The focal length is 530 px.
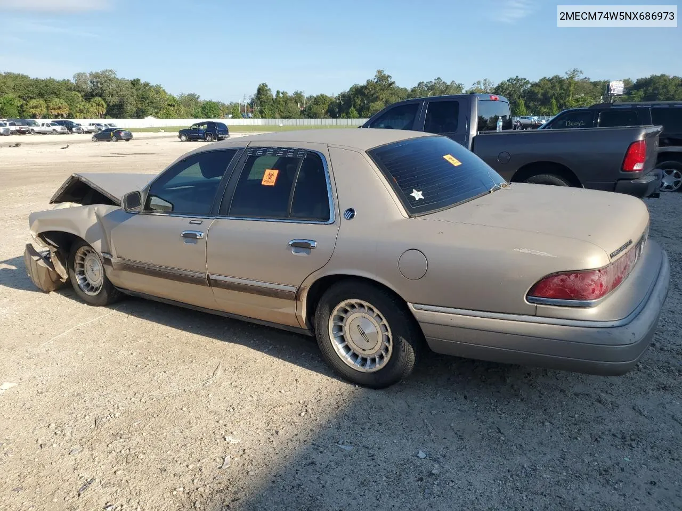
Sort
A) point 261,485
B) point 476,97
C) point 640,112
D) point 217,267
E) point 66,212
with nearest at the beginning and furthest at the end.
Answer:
point 261,485
point 217,267
point 66,212
point 476,97
point 640,112

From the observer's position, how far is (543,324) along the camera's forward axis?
277cm

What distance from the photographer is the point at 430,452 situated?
2.85 m

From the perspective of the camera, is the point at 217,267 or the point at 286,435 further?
the point at 217,267

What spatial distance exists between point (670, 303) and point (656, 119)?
7.54 metres

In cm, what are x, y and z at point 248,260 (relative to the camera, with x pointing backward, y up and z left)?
(-378, -3, 66)

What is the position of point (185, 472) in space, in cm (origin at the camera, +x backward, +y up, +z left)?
(-277, -114, 82)

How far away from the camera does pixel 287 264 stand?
358cm

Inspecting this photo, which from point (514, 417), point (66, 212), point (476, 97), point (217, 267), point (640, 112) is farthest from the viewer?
point (640, 112)

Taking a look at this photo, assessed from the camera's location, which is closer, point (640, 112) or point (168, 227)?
point (168, 227)

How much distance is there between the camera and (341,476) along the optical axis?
270cm

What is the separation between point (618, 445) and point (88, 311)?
462 centimetres

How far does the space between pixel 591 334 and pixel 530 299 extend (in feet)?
1.10

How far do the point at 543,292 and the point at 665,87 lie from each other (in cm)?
9293

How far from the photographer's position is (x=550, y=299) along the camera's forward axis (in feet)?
9.01

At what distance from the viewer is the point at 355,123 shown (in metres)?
79.1

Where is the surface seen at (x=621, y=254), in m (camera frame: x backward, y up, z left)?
(-2.93, 0.00, -1.56)

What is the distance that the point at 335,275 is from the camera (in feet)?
11.3

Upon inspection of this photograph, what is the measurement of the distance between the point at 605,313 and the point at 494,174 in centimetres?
184

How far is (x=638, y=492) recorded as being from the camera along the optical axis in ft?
8.15

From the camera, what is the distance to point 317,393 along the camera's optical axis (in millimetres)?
3500

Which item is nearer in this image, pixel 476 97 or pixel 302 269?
pixel 302 269

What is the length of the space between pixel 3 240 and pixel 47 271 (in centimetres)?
338
